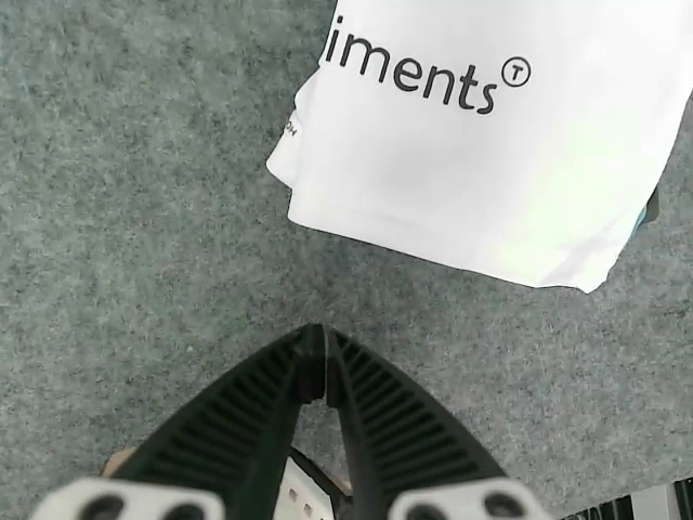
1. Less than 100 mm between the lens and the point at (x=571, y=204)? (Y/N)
N
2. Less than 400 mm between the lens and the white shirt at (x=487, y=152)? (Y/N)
Y
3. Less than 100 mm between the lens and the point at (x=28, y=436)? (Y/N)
N
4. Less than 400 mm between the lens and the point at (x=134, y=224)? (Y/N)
Y
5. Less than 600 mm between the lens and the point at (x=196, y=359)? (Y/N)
Y
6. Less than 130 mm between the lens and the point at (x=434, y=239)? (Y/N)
N
